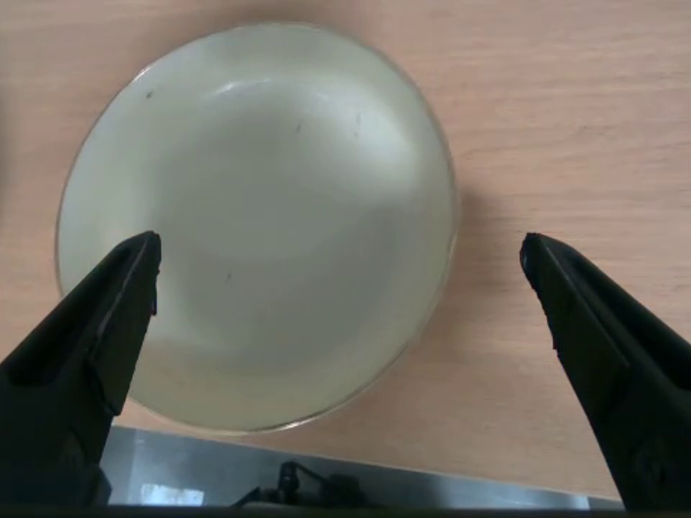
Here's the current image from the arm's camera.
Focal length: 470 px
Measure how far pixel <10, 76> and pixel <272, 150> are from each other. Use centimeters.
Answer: 16.5 cm
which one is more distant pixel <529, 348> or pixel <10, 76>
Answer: pixel <10, 76>
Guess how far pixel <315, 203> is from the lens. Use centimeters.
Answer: 18.7 cm
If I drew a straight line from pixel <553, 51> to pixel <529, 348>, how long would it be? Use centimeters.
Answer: 11.6 cm
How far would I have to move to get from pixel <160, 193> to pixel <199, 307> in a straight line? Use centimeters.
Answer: 5.5 cm
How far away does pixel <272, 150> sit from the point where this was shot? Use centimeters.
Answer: 19.4 cm
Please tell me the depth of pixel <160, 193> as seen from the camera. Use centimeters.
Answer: 19.9 cm
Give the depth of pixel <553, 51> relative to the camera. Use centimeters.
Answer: 18.9 cm
